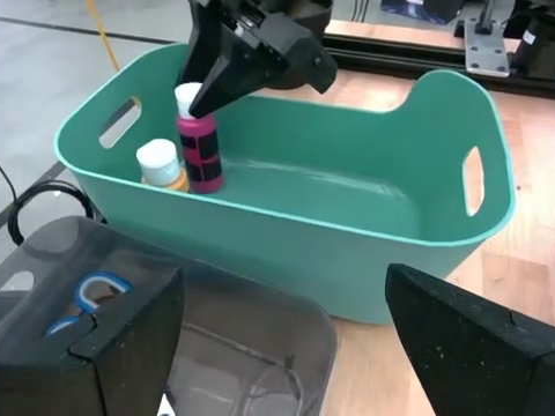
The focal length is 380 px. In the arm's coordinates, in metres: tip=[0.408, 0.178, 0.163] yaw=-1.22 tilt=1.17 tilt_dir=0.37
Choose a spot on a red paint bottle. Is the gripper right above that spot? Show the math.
Red paint bottle: pixel (197, 128)
Spot straight below the gripper: below the picture
Error right in the picture ~ -0.058 m
Error up in the picture ~ 0.212 m
Picture right, in the arm's axes = (cos(yaw), sin(yaw)) = (cos(-1.22), sin(-1.22)) = (0.344, -0.939)
Picture up, in the arm's axes = (-sin(yaw), cos(yaw)) = (0.939, 0.344)
Move = error right * picture right + error up * picture up = -0.058 * (0.344, -0.939) + 0.212 * (0.939, 0.344) = (0.179, 0.127) m
Target = tip + move = (0.408, 0.178) + (0.179, 0.127) = (0.587, 0.305) m
Length of the move = sqrt(0.179**2 + 0.127**2) = 0.219 m
Lined up (within 0.02 m)? 0.219 >= 0.02, so no
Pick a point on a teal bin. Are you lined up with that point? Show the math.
Teal bin: pixel (339, 202)
Spot straight below the gripper: below the picture
Error right in the picture ~ 0.069 m
Error up in the picture ~ 0.198 m
Picture right, in the arm's axes = (cos(yaw), sin(yaw)) = (cos(-1.22), sin(-1.22)) = (0.344, -0.939)
Picture up, in the arm's axes = (-sin(yaw), cos(yaw)) = (0.939, 0.344)
Move = error right * picture right + error up * picture up = 0.069 * (0.344, -0.939) + 0.198 * (0.939, 0.344) = (0.210, 0.003) m
Target = tip + move = (0.408, 0.178) + (0.210, 0.003) = (0.618, 0.181) m
Length of the move = sqrt(0.210**2 + 0.003**2) = 0.210 m
Lined up (within 0.02 m)? 0.210 >= 0.02, so no
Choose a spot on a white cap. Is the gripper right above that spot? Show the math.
White cap: pixel (156, 155)
Spot straight below the gripper: below the picture
Error right in the picture ~ -0.076 m
Error up in the picture ~ 0.146 m
Picture right, in the arm's axes = (cos(yaw), sin(yaw)) = (cos(-1.22), sin(-1.22)) = (0.344, -0.939)
Picture up, in the arm's axes = (-sin(yaw), cos(yaw)) = (0.939, 0.344)
Move = error right * picture right + error up * picture up = -0.076 * (0.344, -0.939) + 0.146 * (0.939, 0.344) = (0.111, 0.122) m
Target = tip + move = (0.408, 0.178) + (0.111, 0.122) = (0.519, 0.300) m
Length of the move = sqrt(0.111**2 + 0.122**2) = 0.165 m
Lined up (within 0.02 m)? 0.165 >= 0.02, so no
